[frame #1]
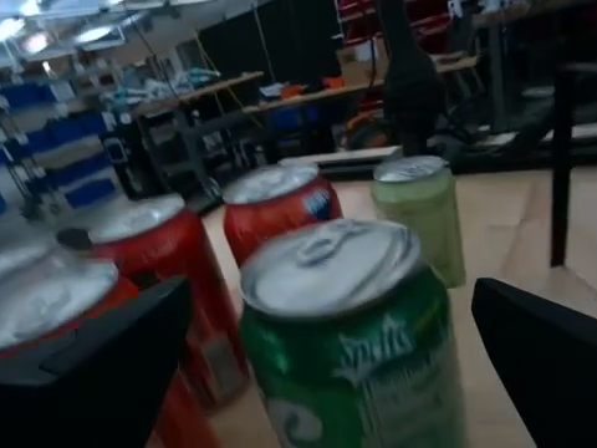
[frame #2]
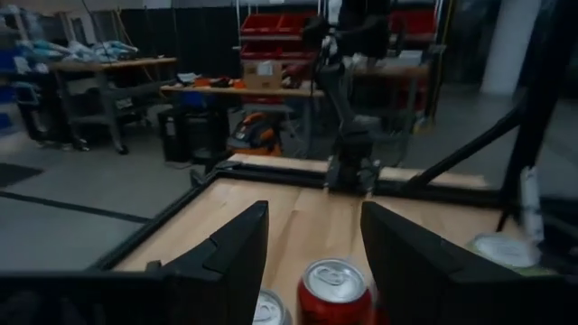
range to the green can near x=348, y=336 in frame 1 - 10 cm
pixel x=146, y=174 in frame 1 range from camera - 411 cm
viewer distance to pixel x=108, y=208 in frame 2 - 228 cm
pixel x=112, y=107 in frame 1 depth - 391 cm
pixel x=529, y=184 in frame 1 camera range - 52 cm
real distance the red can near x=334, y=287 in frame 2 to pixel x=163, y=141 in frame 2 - 322 cm
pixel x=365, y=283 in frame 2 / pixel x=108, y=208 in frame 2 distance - 253 cm
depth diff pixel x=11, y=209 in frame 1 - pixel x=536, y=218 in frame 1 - 430 cm
